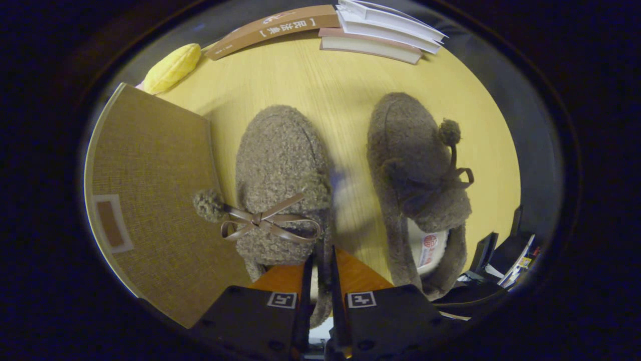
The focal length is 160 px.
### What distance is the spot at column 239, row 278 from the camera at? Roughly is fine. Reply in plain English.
The camera's distance to the spot at column 239, row 278 comes out to 13 cm.

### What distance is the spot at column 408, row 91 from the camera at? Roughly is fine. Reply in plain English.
The camera's distance to the spot at column 408, row 91 comes out to 17 cm.

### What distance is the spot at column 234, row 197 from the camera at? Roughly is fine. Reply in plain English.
The camera's distance to the spot at column 234, row 197 comes out to 18 cm.

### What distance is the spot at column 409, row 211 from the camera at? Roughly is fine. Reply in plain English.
The camera's distance to the spot at column 409, row 211 comes out to 10 cm.

